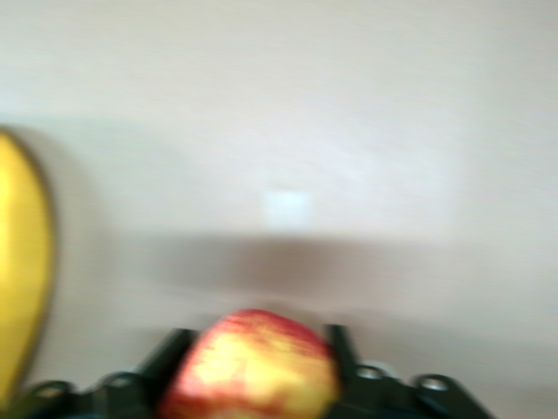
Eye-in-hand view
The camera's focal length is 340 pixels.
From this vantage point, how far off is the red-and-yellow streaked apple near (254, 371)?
115 mm
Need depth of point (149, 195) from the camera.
193 mm
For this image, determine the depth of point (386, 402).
101 mm
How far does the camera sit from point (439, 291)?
185 mm
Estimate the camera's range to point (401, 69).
182 mm
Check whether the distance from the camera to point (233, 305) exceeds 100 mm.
yes
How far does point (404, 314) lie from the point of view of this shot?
187 mm
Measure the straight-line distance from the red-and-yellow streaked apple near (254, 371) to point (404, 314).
106 mm
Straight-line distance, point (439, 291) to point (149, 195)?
172 mm
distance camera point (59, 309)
199 mm
